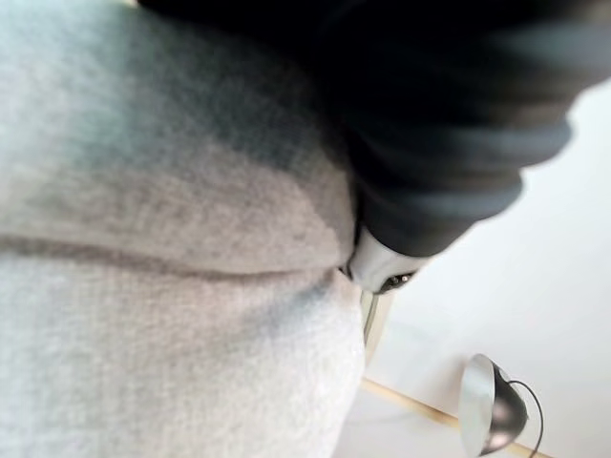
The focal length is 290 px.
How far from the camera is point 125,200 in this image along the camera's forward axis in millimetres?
82

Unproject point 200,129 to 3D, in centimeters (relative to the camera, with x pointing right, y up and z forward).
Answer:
(-3.1, 3.0, 8.0)

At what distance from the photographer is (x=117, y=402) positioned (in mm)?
82

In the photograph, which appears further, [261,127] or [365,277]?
[365,277]

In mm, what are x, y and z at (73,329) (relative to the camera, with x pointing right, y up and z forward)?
(-72, -28, 86)

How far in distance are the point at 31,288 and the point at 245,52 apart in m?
0.093

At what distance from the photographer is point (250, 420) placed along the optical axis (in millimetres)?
76

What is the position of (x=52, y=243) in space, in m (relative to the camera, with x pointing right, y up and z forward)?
(-0.079, -0.002, 0.087)

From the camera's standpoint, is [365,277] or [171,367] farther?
[365,277]

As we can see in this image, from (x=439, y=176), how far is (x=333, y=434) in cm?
9.1

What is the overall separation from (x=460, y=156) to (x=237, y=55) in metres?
0.066

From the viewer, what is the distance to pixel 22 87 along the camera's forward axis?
0.073 metres

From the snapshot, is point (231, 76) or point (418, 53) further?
point (231, 76)

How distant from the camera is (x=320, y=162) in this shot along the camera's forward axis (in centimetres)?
7.8

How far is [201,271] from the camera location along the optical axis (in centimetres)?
8.0

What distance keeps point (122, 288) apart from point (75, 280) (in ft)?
0.044

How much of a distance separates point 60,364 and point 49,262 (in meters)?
0.030

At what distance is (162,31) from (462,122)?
8.1 centimetres

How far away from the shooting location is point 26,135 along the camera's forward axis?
0.245 ft

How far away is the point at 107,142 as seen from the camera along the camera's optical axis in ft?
0.255

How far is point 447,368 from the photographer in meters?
0.957
